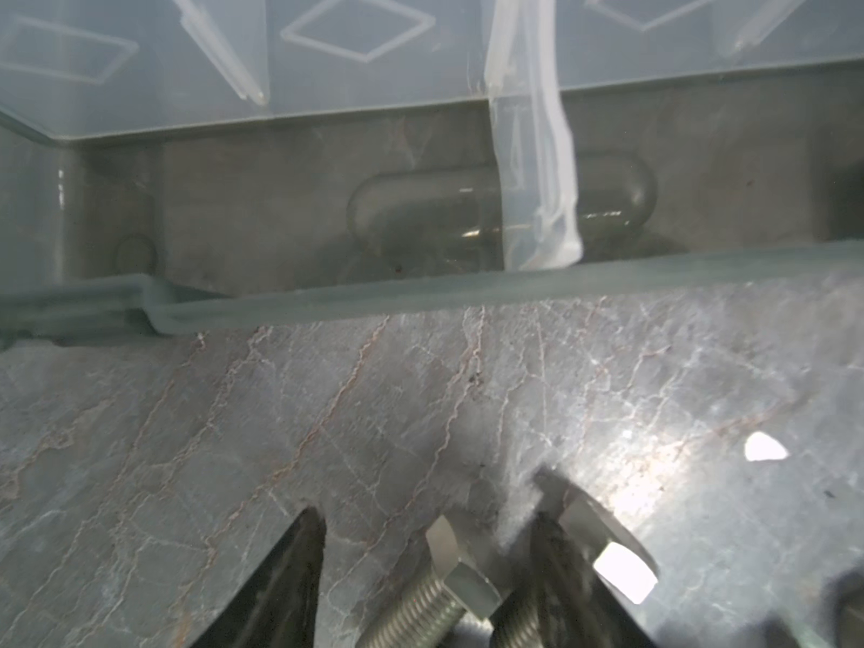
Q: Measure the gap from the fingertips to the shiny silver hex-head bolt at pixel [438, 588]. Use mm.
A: Roughly 15 mm
